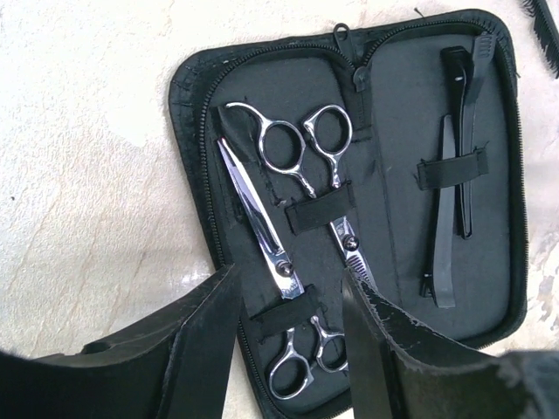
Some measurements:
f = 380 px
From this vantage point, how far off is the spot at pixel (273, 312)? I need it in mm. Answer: 195
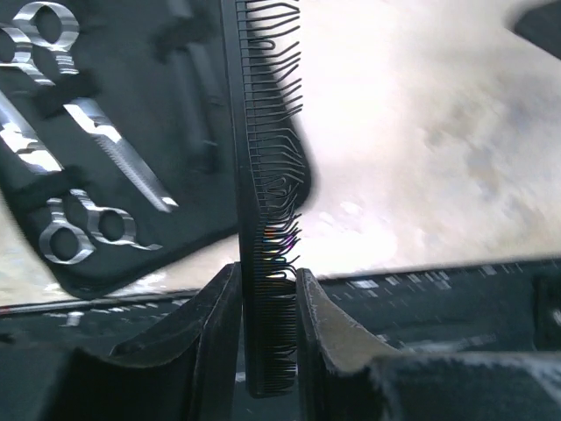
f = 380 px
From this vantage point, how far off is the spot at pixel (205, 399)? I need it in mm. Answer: 79
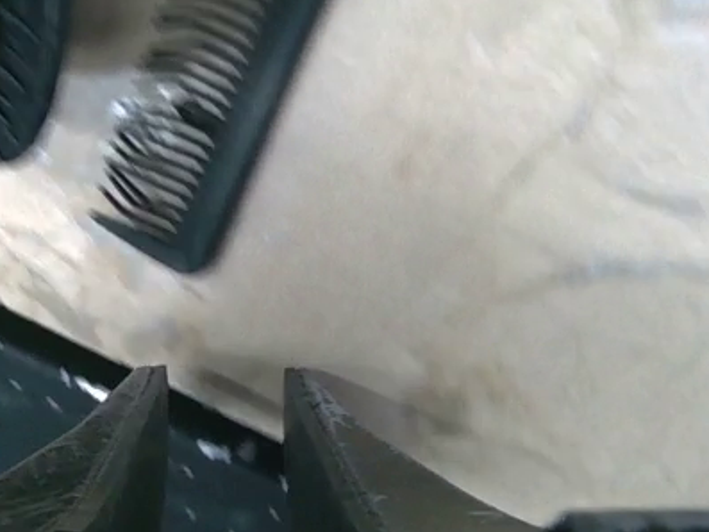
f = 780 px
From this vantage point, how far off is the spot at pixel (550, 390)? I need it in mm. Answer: 141
